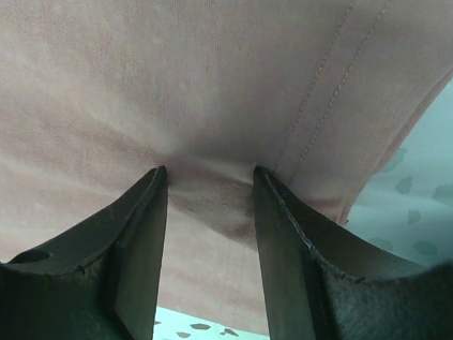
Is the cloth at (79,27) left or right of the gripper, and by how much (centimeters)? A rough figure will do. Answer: Left by 4 centimeters
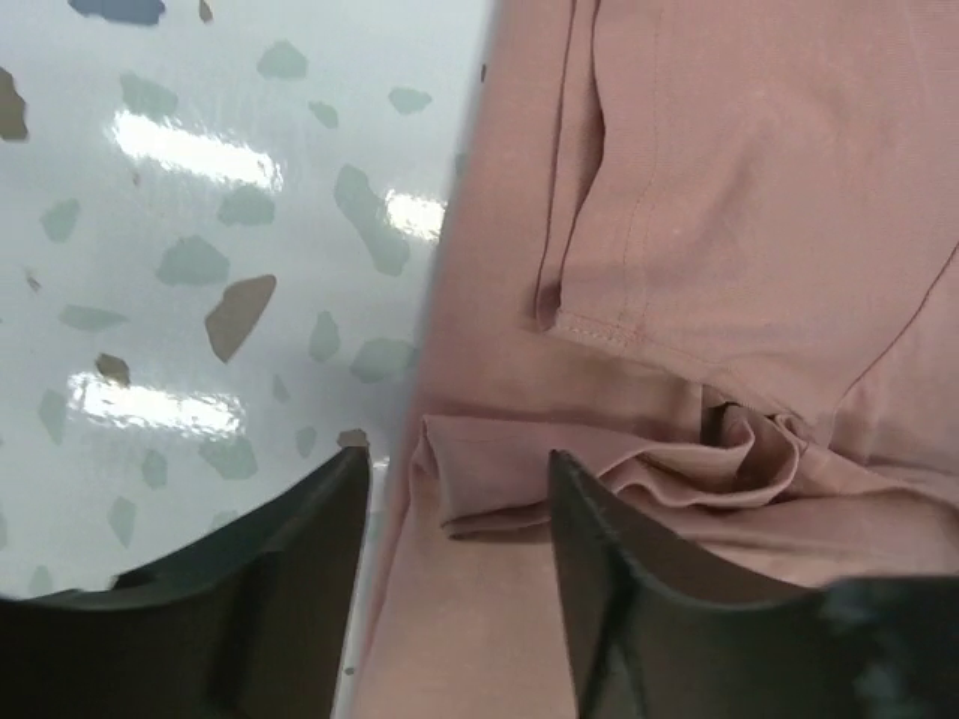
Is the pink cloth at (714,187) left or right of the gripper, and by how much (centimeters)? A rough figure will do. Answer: Right by 8 centimeters
